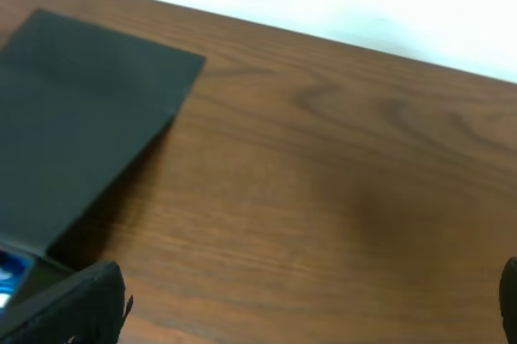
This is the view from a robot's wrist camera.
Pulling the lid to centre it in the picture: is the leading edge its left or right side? Right
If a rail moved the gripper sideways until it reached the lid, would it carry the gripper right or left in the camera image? Left
